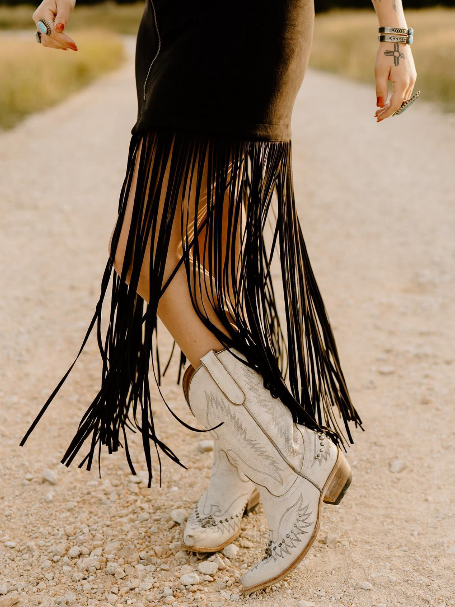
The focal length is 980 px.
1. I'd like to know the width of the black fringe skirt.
0.38 m.
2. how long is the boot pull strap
0.10 m.
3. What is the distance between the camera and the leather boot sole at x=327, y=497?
1.68 m.
